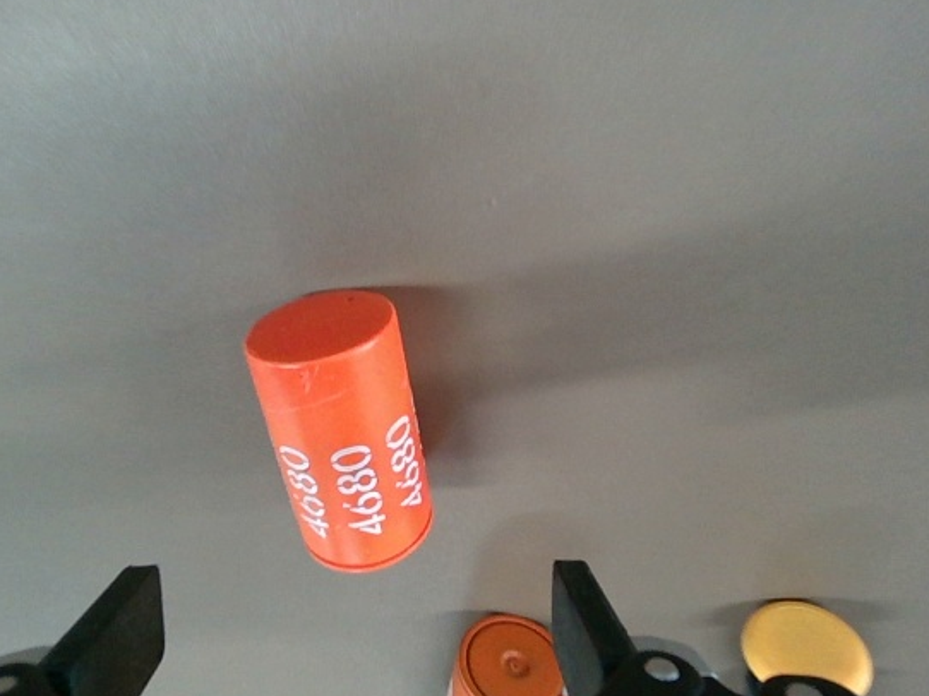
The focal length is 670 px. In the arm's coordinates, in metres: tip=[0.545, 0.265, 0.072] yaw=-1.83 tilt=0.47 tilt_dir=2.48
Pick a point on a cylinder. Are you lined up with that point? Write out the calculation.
Cylinder: pixel (343, 431)
Going straight down, the gripper lands at: (395, 464)
Offset right in the picture ≈ -0.013 m
Offset up in the picture ≈ 0.016 m
Picture right, in the arm's axes = (cos(yaw), sin(yaw)) = (cos(-1.83), sin(-1.83)) = (-0.256, -0.967)
Picture up, in the arm's axes = (-sin(yaw), cos(yaw)) = (0.967, -0.256)
Move = offset right × picture right + offset up × picture up = -0.013 × (-0.256, -0.967) + 0.016 × (0.967, -0.256) = (0.019, 0.008) m
New position = tip + move = (0.545, 0.265) + (0.019, 0.008) = (0.564, 0.273) m
Length of the move = √(0.019² + 0.008²) = 0.021 m
Lined up (within 0.02 m)? 0.021 ≥ 0.02, so no
